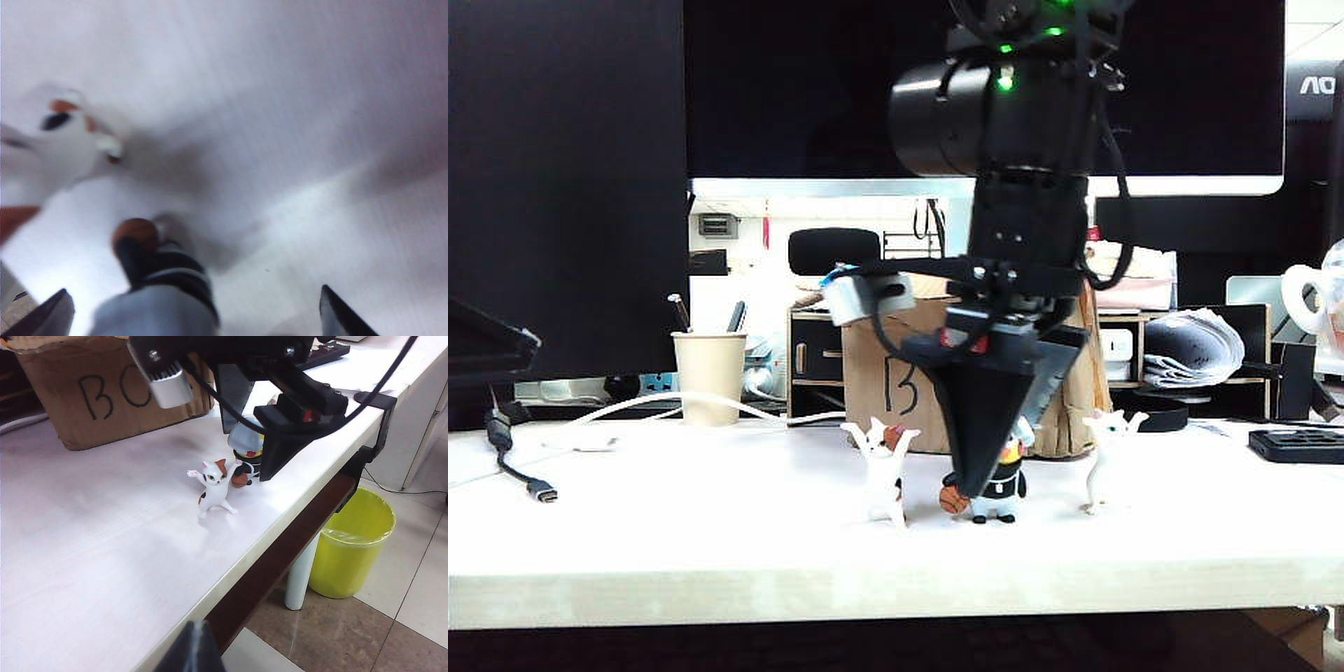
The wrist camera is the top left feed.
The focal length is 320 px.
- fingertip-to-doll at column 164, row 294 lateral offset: left by 6 millimeters
